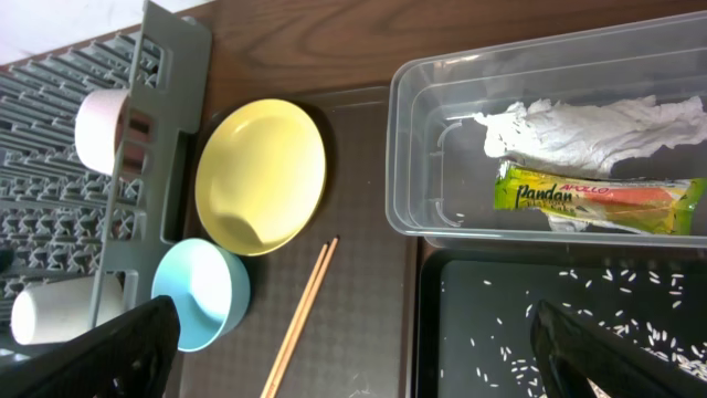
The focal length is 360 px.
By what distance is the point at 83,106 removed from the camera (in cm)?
40.6

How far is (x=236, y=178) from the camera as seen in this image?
0.45 meters

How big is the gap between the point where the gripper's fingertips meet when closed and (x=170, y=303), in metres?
0.05

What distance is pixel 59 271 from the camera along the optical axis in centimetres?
54.0

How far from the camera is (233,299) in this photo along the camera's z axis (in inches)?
14.81

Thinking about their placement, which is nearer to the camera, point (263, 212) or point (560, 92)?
point (560, 92)

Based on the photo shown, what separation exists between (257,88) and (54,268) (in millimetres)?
427

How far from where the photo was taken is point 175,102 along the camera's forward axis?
0.47m

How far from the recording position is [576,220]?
0.28m

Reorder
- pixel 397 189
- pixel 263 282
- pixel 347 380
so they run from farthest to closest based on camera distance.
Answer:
pixel 263 282
pixel 347 380
pixel 397 189

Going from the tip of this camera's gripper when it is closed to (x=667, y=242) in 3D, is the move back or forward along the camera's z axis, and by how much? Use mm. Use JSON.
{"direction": "forward", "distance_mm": 122}

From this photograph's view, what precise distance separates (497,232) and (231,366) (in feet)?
1.08

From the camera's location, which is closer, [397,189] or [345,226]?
[397,189]

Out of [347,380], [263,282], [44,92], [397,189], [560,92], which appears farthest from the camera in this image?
[44,92]

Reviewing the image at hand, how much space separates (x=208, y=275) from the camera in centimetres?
42.4

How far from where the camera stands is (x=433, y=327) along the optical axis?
325 mm

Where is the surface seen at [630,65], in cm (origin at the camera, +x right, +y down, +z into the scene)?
(20.6, -9.7, 26.2)

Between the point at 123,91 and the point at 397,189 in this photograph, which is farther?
the point at 123,91

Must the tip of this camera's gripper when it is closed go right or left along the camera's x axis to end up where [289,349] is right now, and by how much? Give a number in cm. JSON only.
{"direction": "left", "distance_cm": 6.4}

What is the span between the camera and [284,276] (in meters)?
0.40

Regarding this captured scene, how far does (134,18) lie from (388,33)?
1.487 feet

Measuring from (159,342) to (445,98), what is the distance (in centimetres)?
28.9

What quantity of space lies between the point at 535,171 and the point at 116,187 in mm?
427

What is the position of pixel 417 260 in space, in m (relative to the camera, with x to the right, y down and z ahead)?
(0.063, 0.060, 0.342)

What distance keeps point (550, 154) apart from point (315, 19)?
1.055 feet

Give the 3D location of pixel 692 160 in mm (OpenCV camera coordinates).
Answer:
(256, -27, 267)

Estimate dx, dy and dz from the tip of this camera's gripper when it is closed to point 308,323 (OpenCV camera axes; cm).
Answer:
(-4.3, 9.7, 28.0)
